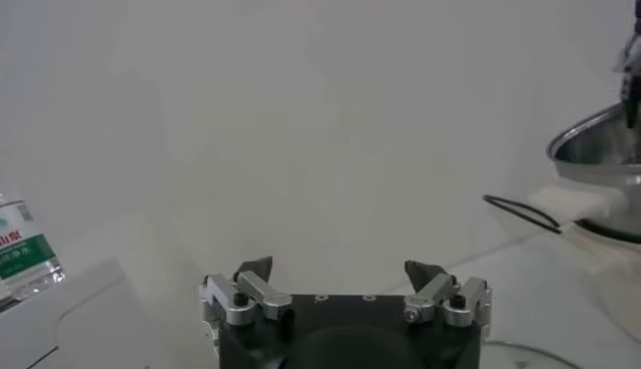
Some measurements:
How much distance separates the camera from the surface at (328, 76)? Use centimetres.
60.3

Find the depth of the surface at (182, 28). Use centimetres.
60.4

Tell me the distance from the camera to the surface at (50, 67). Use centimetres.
63.2

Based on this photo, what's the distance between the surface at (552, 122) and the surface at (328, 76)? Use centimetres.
41.7

